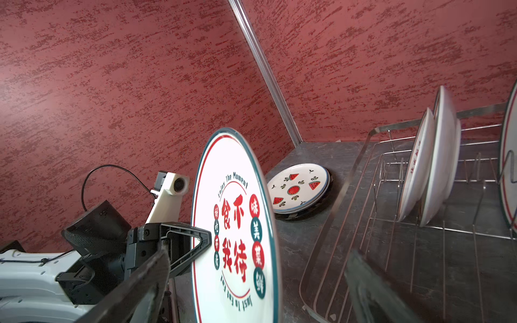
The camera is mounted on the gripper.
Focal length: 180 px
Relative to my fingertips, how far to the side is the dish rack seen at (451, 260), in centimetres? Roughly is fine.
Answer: Maybe 28 centimetres to the right.
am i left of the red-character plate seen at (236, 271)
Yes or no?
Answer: No
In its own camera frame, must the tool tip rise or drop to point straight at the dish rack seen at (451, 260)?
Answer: Down, as the camera sees it.
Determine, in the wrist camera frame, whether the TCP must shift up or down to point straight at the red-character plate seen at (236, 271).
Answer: It's down.
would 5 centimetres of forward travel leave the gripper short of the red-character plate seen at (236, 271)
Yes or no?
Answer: No
